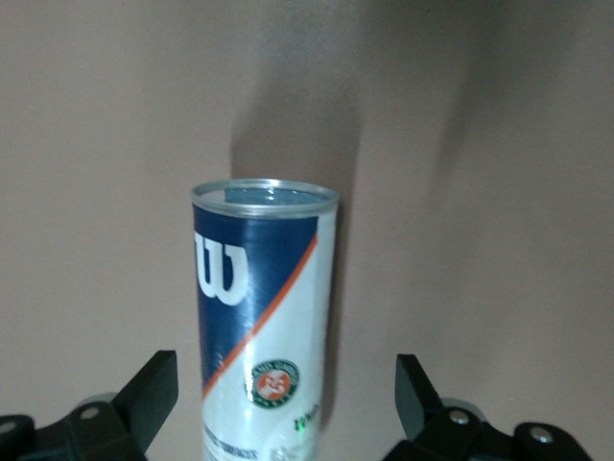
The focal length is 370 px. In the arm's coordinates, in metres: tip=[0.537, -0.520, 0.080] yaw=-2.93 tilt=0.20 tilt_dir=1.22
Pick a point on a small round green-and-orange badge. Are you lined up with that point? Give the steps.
Small round green-and-orange badge: at (274, 384)
Where the gripper would land: (293, 351)
Offset right in the image ≈ -0.010 m
Offset up in the image ≈ -0.018 m
Image right, in the arm's axes = (cos(yaw), sin(yaw)) = (cos(-2.93), sin(-2.93)) = (-0.978, -0.210)
Image up, in the arm's axes = (-sin(yaw), cos(yaw)) = (0.210, -0.978)
Move = offset right × image right + offset up × image up = -0.010 × (-0.978, -0.210) + (-0.018) × (0.210, -0.978) = (0.006, 0.020) m
Target = tip + move = (0.537, -0.520) + (0.006, 0.020) = (0.543, -0.500) m
Length of the move = √(0.006² + 0.020²) = 0.021 m
Lined up (within 0.02 m)? 0.021 ≥ 0.02, so no
